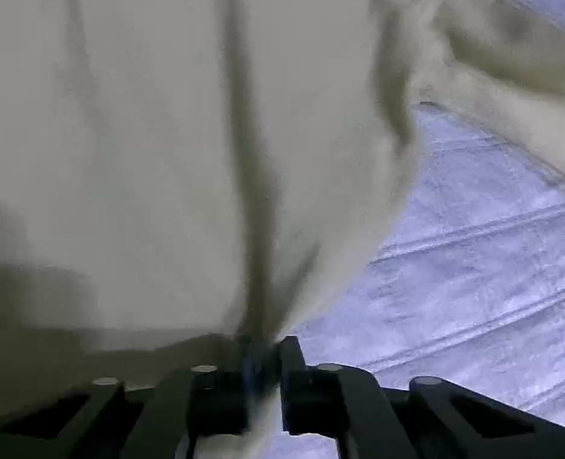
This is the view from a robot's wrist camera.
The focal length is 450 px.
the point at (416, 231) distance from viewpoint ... 0.224 metres.
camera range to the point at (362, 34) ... 0.254 metres.
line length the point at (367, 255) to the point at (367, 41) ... 0.133 metres.
